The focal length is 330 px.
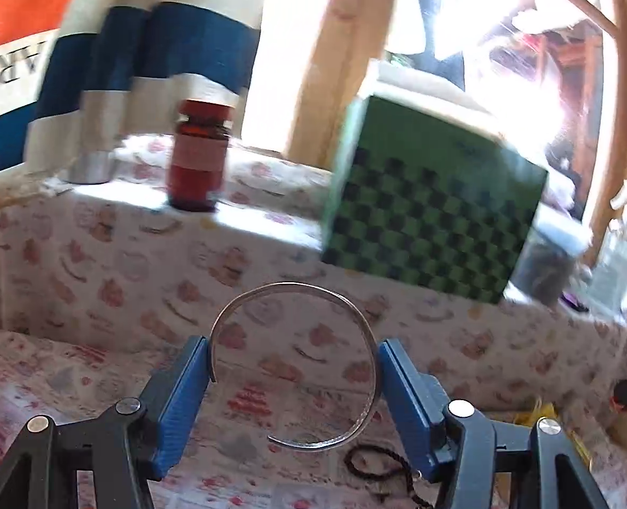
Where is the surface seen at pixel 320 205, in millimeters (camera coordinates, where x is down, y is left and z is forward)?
(-55, -8, 364)

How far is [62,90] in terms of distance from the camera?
0.163 meters

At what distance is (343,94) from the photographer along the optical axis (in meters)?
0.379

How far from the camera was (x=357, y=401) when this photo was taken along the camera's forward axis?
0.313 meters

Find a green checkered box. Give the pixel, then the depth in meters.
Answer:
[432,200], 0.232 meters

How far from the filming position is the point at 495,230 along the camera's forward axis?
0.240 metres

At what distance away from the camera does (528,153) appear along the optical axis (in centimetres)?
23.5

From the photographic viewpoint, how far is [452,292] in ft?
0.854

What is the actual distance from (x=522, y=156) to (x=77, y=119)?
34.1cm

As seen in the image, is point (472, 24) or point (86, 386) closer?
point (86, 386)

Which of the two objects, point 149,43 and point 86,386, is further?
point 86,386

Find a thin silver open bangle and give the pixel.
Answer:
[352,310]

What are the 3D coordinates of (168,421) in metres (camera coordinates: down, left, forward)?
(0.040, 0.034, 0.066)

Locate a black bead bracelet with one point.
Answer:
[374,462]

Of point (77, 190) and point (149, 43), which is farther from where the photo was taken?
point (77, 190)

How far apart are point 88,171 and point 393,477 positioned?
41.7cm

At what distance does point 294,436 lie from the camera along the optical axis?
0.243 meters

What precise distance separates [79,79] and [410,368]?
0.863 feet

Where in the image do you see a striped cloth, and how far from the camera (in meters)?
(91, 24), 0.151 meters

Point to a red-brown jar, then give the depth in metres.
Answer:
(197, 163), 0.269 metres

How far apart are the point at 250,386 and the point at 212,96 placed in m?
0.274

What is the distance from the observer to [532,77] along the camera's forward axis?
0.814 metres
